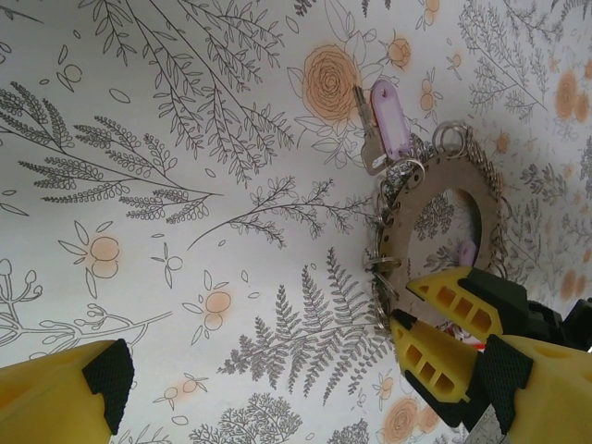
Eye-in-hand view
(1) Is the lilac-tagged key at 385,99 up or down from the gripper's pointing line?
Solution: up
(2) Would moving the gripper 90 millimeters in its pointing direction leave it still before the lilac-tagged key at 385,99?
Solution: yes
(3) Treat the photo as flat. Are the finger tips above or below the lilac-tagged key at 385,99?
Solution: below
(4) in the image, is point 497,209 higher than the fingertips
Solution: yes
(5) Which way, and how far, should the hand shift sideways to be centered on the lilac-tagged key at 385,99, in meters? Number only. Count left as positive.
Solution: -0.05
